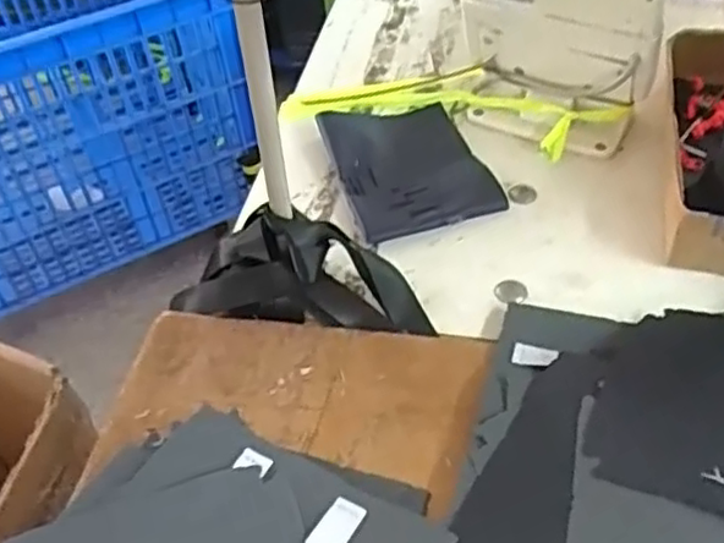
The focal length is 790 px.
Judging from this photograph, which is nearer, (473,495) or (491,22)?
(473,495)

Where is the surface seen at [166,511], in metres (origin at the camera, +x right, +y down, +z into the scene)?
(-0.114, 0.141, 0.472)

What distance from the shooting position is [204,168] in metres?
1.733

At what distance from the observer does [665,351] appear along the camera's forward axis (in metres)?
0.514

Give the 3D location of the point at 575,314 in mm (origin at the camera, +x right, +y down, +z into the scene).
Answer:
(161, 33, 591)

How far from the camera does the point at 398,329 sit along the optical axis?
1.954 feet

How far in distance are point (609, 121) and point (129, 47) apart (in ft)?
3.011

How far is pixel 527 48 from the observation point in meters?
0.711

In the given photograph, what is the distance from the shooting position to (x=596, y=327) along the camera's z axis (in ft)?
1.884

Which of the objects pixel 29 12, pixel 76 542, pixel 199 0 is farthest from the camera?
pixel 29 12

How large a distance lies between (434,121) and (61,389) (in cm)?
46.5

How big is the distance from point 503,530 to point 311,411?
0.159m

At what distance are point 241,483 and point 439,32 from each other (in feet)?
1.866

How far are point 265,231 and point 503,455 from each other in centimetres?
24.7

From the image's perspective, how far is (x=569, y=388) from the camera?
511 millimetres

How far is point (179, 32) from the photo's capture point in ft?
4.544

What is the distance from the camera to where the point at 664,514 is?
44.0 centimetres

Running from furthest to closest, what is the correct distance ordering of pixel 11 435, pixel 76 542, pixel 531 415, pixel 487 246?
pixel 11 435
pixel 487 246
pixel 531 415
pixel 76 542

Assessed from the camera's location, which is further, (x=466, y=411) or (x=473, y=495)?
(x=466, y=411)

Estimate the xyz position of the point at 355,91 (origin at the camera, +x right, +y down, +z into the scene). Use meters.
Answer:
(-0.007, -0.181, 0.798)

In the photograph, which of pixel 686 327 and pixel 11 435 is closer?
pixel 686 327

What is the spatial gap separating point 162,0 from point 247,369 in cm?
92.1

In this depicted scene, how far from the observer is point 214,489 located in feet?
1.583
